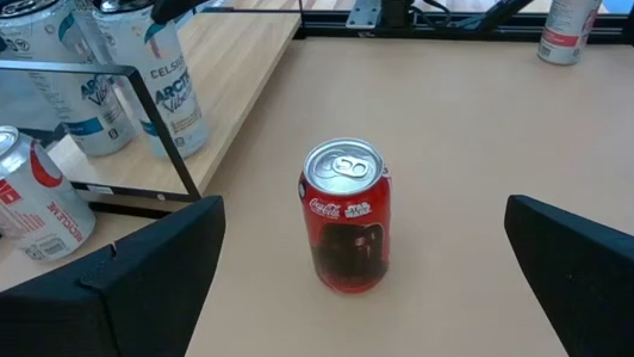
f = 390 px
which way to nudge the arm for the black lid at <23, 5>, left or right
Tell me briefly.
Left, as far as I can tell.

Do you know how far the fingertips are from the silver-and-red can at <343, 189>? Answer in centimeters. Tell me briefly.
Approximately 14.7 cm.

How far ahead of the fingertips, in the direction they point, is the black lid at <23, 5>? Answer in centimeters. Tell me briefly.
25.9 cm forward.

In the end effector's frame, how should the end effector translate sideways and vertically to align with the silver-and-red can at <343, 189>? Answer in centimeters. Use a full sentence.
It's 0.1 cm left and 5.8 cm down in the gripper's frame.

